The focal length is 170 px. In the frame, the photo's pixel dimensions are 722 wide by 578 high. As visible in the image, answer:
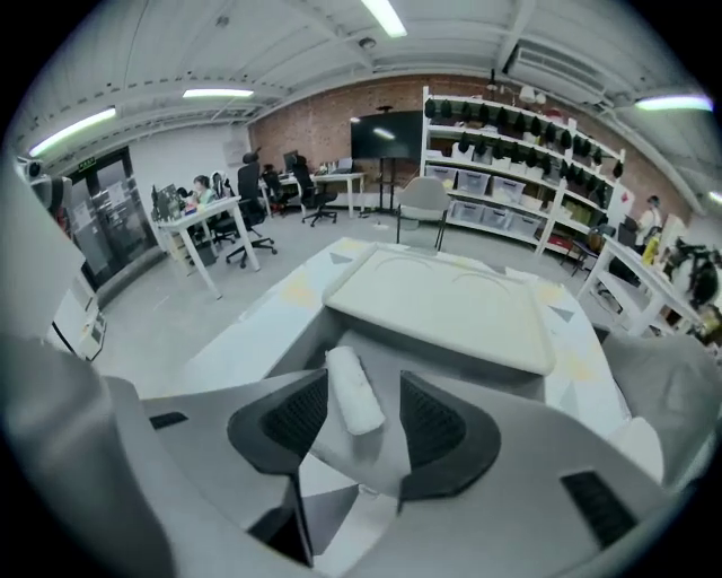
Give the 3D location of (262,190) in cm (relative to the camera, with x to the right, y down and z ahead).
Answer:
(-243.2, -231.1, 342.8)

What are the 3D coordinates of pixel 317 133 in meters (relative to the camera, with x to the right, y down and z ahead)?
(-0.973, -3.249, 2.841)

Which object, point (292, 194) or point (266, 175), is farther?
point (292, 194)

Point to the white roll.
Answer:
[353, 390]

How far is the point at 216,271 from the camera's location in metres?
1.679

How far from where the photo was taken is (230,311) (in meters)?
1.188

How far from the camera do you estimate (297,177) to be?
2.342 meters

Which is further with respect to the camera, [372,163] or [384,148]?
[372,163]

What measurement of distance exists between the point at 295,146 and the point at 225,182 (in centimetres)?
200.0

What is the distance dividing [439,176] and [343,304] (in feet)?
8.599

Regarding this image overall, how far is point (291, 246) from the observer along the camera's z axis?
2.107 m

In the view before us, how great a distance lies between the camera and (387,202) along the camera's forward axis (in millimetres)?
3073

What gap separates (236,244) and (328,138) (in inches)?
109.47

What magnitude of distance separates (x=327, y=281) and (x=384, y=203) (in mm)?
3238

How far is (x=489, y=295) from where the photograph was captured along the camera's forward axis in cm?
18.6

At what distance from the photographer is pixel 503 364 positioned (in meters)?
0.122

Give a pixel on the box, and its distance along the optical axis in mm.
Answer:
(451, 308), 176 mm

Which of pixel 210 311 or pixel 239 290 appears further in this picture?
pixel 239 290

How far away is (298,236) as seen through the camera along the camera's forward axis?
238.4cm
